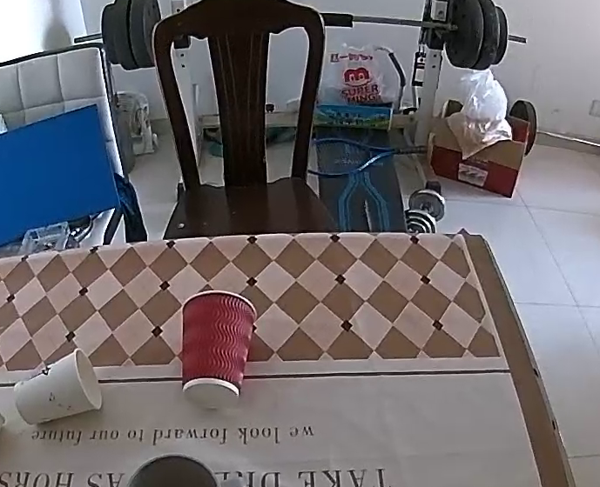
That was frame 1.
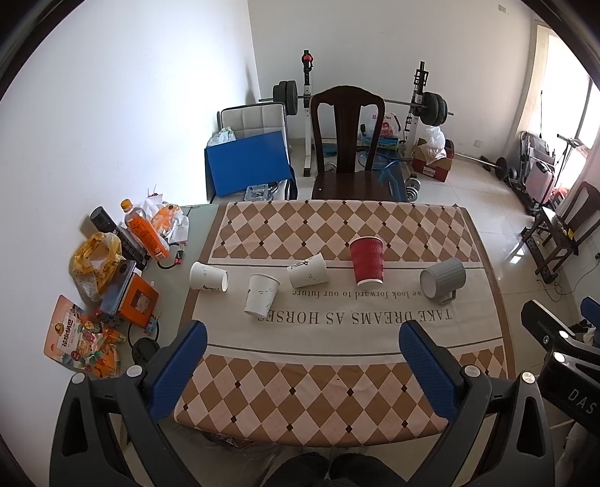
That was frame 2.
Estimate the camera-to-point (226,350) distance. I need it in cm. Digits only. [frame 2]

49

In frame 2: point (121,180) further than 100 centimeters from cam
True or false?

false

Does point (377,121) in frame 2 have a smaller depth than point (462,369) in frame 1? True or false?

false

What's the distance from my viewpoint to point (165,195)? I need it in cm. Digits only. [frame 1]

224

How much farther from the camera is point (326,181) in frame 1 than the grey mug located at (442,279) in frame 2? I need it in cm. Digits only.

151

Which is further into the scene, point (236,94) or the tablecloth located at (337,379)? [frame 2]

point (236,94)

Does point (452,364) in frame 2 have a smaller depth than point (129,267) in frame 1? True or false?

true

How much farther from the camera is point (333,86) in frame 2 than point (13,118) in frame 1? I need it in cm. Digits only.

52

